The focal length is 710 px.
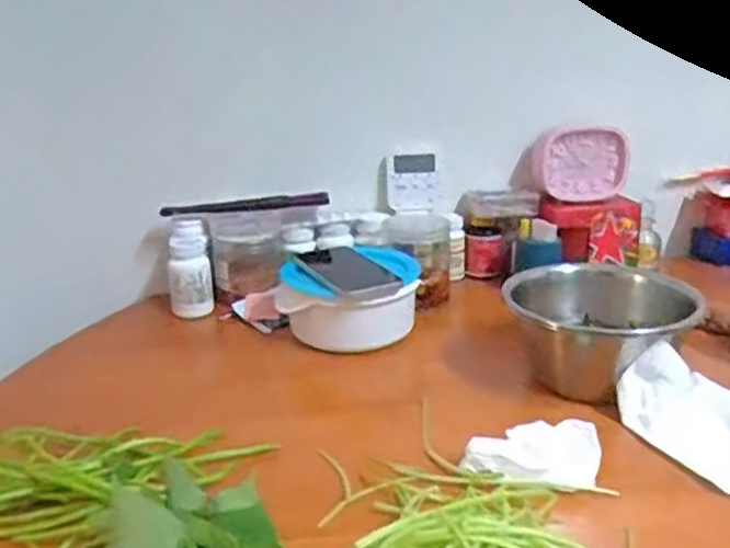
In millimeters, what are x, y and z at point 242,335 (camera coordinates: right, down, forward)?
(-144, 73, 840)

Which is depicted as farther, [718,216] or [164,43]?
[718,216]

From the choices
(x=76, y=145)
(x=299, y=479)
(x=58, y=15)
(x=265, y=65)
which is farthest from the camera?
(x=265, y=65)

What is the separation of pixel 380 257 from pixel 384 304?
99 millimetres

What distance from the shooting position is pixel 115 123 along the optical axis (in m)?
0.837

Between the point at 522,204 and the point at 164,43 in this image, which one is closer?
the point at 164,43

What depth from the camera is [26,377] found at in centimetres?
74.9

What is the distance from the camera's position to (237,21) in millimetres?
919

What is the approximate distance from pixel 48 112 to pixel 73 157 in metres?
0.092

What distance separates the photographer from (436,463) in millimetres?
559

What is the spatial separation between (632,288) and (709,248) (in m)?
0.434

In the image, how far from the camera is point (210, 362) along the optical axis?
86.8cm

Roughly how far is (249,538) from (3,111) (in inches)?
18.78

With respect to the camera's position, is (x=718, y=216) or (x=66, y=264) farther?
(x=718, y=216)

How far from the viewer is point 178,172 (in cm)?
99.1

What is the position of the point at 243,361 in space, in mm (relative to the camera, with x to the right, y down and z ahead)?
(-140, 101, 822)

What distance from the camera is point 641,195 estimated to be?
1.032m

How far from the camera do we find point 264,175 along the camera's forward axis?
1.120 metres

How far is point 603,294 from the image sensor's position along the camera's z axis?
69.7 cm

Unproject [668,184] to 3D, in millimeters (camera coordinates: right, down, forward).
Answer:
(439, -130, 1033)

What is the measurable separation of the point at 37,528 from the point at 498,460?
0.329 m

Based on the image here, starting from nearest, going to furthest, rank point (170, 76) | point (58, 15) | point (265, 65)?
1. point (58, 15)
2. point (170, 76)
3. point (265, 65)

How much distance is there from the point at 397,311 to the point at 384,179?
0.240 meters
